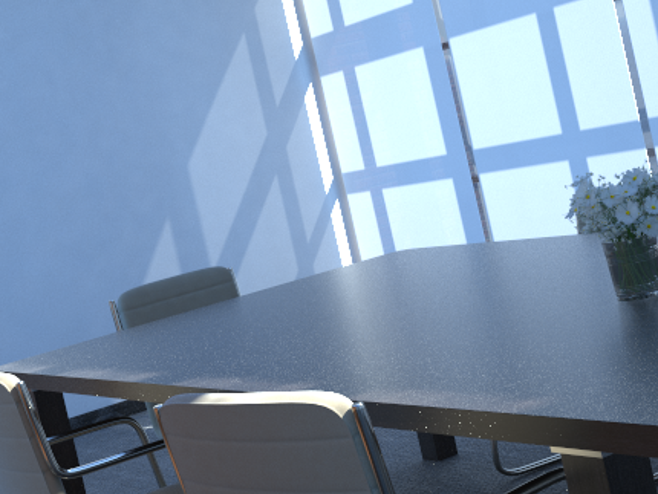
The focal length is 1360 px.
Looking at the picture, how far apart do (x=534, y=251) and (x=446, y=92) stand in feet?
10.6

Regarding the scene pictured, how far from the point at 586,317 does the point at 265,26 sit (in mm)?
5674

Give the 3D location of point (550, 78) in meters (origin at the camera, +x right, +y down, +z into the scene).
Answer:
(1.10, -0.84, 6.90)

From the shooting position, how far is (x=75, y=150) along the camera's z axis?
7.69m

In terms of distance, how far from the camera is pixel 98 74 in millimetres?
7795

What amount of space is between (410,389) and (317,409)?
48cm

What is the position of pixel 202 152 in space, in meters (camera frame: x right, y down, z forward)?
(-0.76, -0.57, 8.15)

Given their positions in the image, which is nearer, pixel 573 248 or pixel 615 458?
pixel 615 458

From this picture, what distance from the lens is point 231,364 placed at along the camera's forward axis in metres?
3.48

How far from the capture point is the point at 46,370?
416 cm

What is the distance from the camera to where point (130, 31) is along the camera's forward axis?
26.0ft

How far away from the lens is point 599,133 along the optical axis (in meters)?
6.72

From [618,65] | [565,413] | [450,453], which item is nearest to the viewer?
[565,413]

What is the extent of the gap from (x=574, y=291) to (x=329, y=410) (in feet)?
4.57

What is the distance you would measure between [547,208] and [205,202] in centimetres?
212

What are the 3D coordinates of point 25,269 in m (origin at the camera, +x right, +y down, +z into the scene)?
(-1.70, 0.13, 7.48)

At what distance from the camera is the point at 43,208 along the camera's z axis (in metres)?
7.56

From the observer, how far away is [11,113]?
7484 mm

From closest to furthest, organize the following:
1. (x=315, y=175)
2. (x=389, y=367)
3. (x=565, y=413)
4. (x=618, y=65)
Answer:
(x=565, y=413) → (x=389, y=367) → (x=618, y=65) → (x=315, y=175)

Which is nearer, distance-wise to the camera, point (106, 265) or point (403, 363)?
point (403, 363)

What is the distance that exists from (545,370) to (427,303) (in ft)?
4.06

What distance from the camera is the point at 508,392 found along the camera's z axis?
2474 mm

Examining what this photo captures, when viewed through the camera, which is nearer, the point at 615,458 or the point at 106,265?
the point at 615,458
